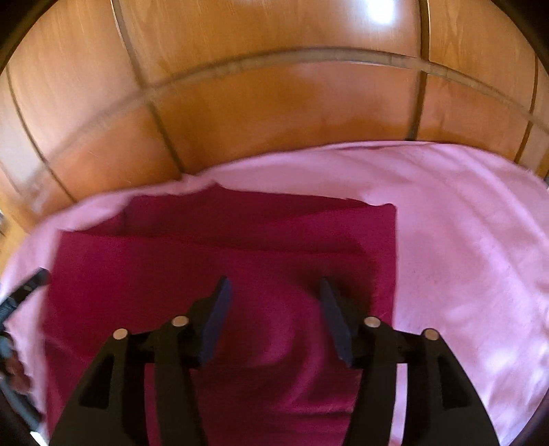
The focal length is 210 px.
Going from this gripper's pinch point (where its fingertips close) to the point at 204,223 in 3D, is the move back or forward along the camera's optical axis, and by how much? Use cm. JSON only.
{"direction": "forward", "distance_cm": 5.1}

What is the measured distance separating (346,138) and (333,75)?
0.316ft

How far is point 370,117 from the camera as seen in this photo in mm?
246

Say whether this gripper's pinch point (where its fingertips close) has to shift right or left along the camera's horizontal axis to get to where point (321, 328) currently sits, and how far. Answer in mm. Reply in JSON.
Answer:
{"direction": "right", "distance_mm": 26}

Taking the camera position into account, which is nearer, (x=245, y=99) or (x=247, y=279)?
(x=247, y=279)

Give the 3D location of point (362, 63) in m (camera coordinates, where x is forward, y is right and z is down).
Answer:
(0.190, 0.116, -0.213)

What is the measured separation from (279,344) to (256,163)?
0.223 meters

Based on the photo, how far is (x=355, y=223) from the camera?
0.145m

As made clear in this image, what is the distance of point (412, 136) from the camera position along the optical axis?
0.255 meters

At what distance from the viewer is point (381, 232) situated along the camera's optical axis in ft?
0.449

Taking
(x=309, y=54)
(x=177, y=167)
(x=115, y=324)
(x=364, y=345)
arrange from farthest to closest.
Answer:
(x=177, y=167) → (x=309, y=54) → (x=115, y=324) → (x=364, y=345)

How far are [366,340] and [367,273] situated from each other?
5.8cm

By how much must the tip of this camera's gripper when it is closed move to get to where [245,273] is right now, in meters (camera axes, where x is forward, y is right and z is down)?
(0.003, -0.018, -0.009)

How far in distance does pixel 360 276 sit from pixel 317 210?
2.48 inches

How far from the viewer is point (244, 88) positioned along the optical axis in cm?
22.9

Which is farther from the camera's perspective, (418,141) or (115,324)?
(418,141)

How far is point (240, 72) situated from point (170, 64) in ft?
0.331

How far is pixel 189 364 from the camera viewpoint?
6.1 centimetres

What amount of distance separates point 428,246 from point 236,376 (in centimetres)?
18.2

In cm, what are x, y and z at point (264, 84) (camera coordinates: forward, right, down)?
(22.5, -1.1, -18.6)

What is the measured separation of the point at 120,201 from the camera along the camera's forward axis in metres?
0.276

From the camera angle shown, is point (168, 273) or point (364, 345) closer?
point (364, 345)

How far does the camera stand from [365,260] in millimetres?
123

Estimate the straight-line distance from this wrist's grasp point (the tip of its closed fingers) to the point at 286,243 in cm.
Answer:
3.5

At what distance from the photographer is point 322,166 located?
0.236 meters

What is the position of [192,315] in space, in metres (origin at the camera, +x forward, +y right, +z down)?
(0.082, -0.034, 0.037)

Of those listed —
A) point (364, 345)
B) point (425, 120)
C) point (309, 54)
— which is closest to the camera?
point (364, 345)
